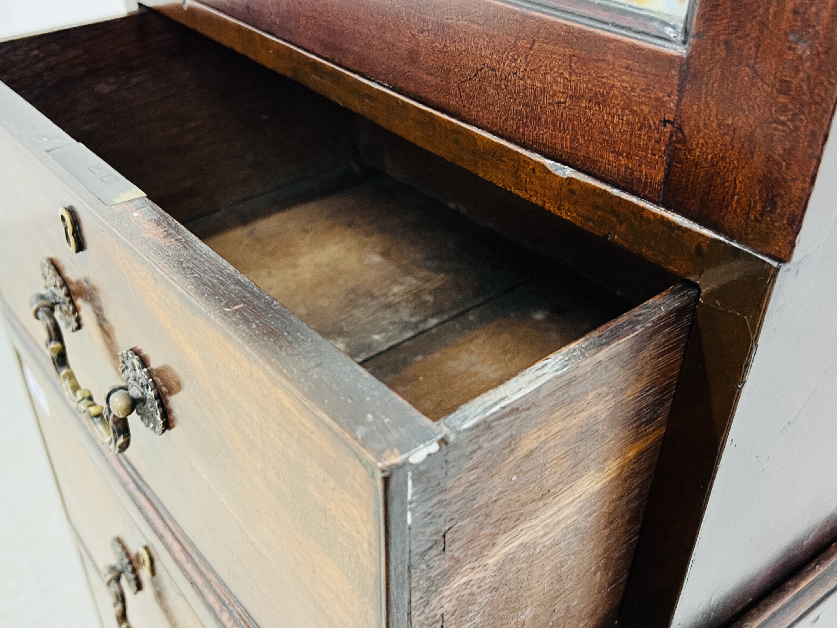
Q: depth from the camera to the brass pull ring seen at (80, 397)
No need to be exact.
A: Measured from the camera, the brass pull ring seen at (80, 397) is 574 mm away.
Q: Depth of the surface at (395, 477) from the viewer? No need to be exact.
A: From the lens, the surface at (395, 477) is about 373 mm away.
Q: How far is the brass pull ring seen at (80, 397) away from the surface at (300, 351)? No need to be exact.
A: The distance separating the brass pull ring seen at (80, 397) and the surface at (300, 351) is roughly 206 mm.
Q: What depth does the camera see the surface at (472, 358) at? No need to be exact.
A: The camera sees the surface at (472, 358) at a depth of 616 mm.
